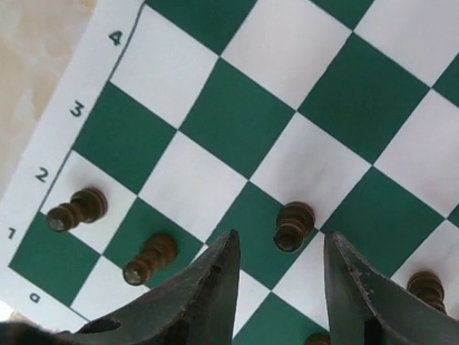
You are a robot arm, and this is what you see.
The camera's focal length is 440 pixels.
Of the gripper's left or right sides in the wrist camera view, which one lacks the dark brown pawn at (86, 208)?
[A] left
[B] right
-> B
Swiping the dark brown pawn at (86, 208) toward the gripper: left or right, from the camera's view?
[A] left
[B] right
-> B
